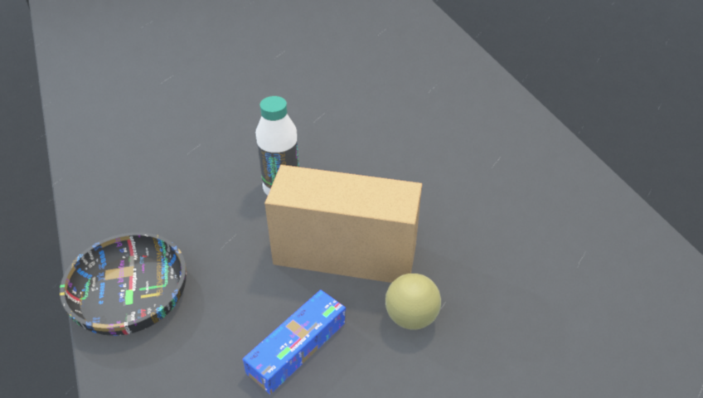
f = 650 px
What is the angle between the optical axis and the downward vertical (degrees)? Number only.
46
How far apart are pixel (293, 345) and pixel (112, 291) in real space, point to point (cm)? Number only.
22
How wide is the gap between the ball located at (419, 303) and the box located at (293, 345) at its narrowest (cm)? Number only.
4
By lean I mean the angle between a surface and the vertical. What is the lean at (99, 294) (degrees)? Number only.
90
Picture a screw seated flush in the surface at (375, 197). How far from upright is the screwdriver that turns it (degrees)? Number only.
0
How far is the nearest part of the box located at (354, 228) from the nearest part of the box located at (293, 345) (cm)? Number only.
4
